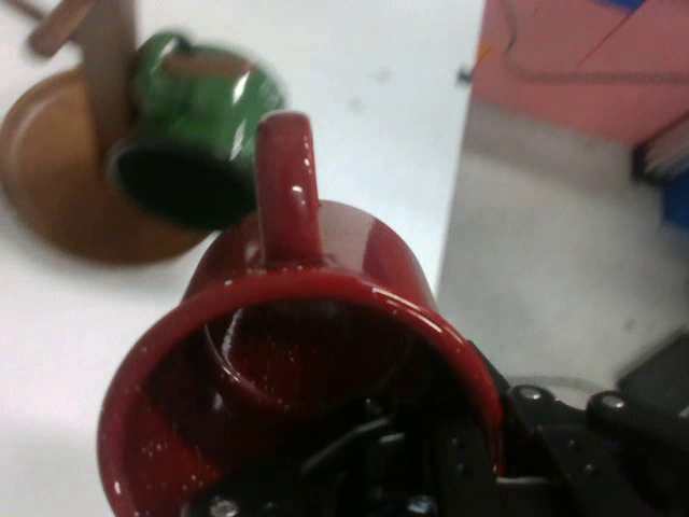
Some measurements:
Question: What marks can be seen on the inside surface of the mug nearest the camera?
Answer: There are small, pale specks scattered across its shiny inside.

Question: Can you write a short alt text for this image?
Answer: A robot gripper at a red mug, with a green mug hanging on a wooden stand behind it.

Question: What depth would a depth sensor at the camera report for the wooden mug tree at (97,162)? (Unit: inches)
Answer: 16.4 inches

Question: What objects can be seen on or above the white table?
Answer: Red mug, green mug, wooden stand, black gripper

